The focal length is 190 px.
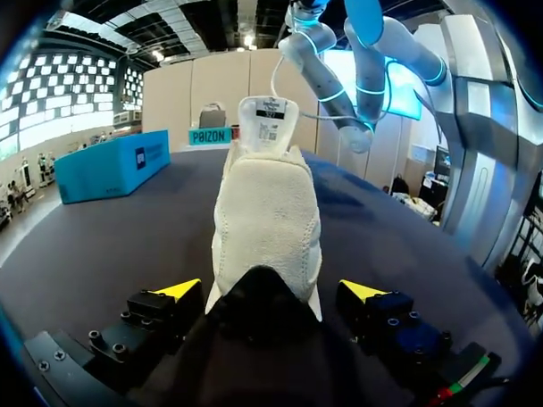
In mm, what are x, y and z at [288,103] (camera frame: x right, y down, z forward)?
(19, -117, 199)

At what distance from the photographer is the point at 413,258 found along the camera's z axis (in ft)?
0.638

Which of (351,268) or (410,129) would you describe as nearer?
(351,268)

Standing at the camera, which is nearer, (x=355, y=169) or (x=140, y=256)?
(x=140, y=256)

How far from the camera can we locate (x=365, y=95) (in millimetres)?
420

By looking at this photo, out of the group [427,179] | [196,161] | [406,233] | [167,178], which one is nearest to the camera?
[406,233]

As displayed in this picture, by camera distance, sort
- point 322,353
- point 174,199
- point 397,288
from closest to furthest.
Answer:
point 322,353, point 397,288, point 174,199

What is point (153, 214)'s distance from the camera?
0.924 feet

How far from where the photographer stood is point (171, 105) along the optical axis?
2.029 metres

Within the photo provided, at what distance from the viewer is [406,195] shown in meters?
2.060

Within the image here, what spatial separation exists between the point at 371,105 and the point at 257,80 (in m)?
1.917

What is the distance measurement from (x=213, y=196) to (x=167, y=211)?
98 millimetres

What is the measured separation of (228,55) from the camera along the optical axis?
1.756m

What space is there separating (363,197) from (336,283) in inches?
10.88

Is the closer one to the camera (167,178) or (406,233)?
(406,233)

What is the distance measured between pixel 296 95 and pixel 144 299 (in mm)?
2299

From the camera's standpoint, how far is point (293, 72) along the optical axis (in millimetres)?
1807

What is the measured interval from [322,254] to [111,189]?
0.477 meters

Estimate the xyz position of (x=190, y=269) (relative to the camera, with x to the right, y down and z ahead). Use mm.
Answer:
(-86, 69, 178)

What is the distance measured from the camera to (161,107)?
79.97 inches

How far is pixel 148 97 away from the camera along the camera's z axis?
1.953 m

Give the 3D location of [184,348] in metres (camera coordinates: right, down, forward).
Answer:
(-0.061, 0.100, 0.092)

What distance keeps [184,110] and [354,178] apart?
235.4cm
